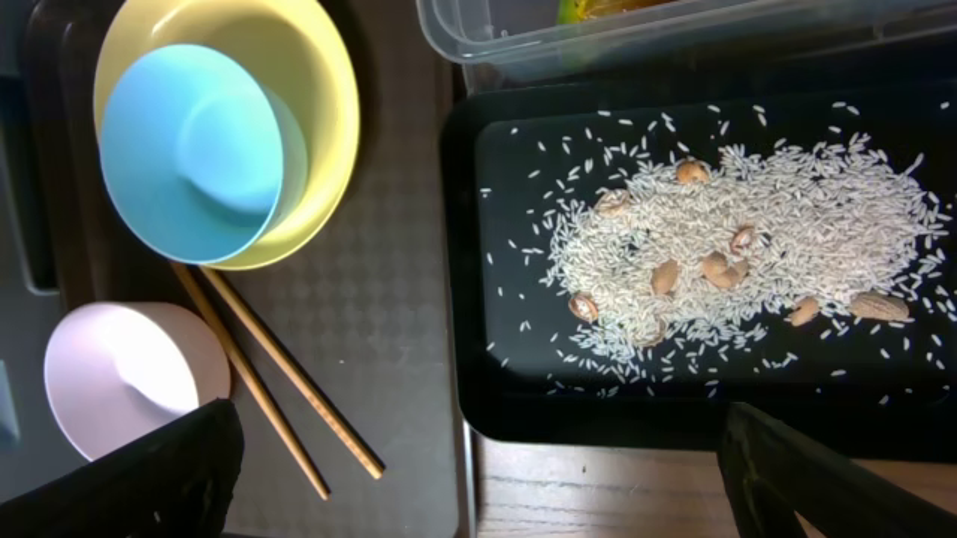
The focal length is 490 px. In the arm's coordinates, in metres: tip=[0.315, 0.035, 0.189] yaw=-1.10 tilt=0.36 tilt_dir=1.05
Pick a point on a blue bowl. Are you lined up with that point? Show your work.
Blue bowl: pixel (190, 136)
Going straight down, the gripper lands at: (543, 282)
Gap right in the picture ≈ -0.231 m
Gap up in the picture ≈ 0.090 m
Picture right, in the arm's axes = (cos(yaw), sin(yaw)) = (cos(-1.10), sin(-1.10)) = (0.454, -0.891)
Picture up, in the arm's axes = (-sin(yaw), cos(yaw)) = (0.891, 0.454)
Move = gap right × picture right + gap up × picture up = -0.231 × (0.454, -0.891) + 0.090 × (0.891, 0.454) = (-0.025, 0.247) m
New position = tip + move = (0.315, 0.035) + (-0.025, 0.247) = (0.290, 0.282) m
Length of the move = √((-0.025)² + 0.247²) = 0.248 m
Lined up (within 0.02 m)? 0.248 ≥ 0.02, so no
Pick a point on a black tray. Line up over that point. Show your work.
Black tray: pixel (905, 431)
Going straight down, the gripper lands at: (543, 282)
Gap right in the picture ≈ 0.189 m
Gap up in the picture ≈ -0.070 m
Picture right, in the arm's axes = (cos(yaw), sin(yaw)) = (cos(-1.10), sin(-1.10)) = (0.454, -0.891)
Picture up, in the arm's axes = (-sin(yaw), cos(yaw)) = (0.891, 0.454)
Move = gap right × picture right + gap up × picture up = 0.189 × (0.454, -0.891) + (-0.070) × (0.891, 0.454) = (0.023, -0.200) m
New position = tip + move = (0.315, 0.035) + (0.023, -0.200) = (0.338, -0.165) m
Length of the move = √(0.023² + (-0.200)²) = 0.201 m
Already lined up (within 0.02 m)? 0.201 ≥ 0.02, so no
